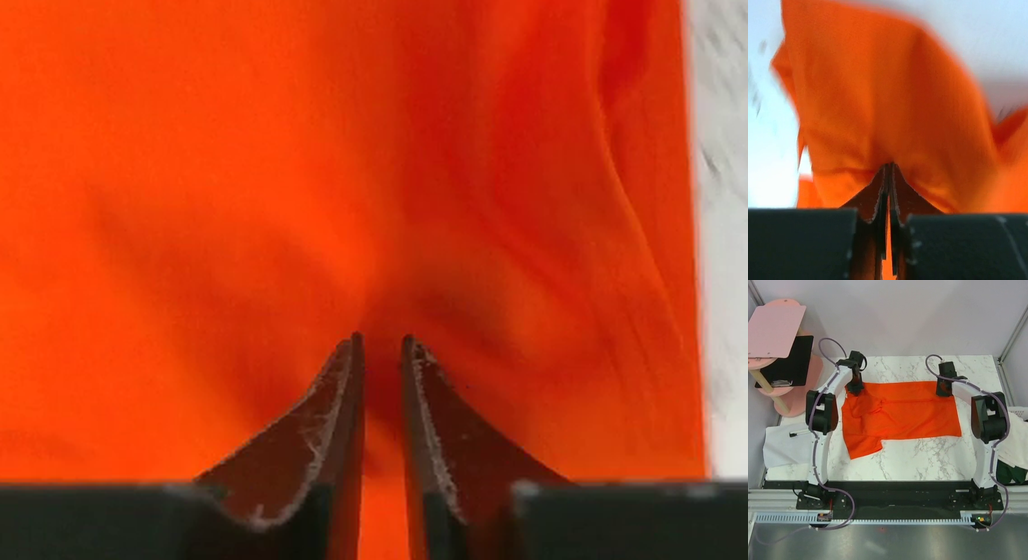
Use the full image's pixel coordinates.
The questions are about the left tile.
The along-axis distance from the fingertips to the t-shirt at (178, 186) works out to 1.1 inches.
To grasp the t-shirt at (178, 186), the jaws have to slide left.
